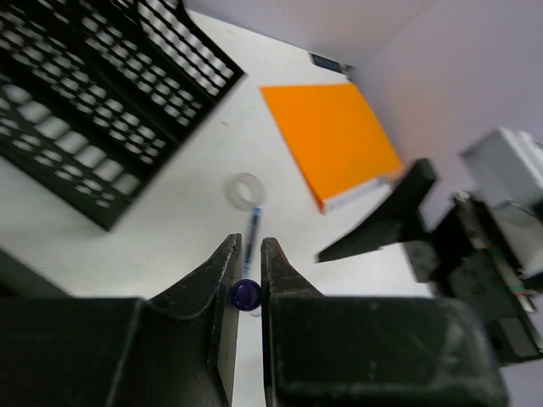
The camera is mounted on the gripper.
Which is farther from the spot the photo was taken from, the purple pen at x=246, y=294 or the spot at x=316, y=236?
spot at x=316, y=236
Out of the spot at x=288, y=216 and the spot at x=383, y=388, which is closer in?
spot at x=383, y=388
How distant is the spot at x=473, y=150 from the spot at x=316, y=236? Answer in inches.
14.9
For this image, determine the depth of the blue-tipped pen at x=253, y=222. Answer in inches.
18.6
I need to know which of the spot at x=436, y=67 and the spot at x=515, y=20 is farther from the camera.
spot at x=436, y=67
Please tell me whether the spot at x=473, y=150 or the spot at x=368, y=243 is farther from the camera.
spot at x=368, y=243
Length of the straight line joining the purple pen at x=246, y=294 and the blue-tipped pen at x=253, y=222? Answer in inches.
14.5
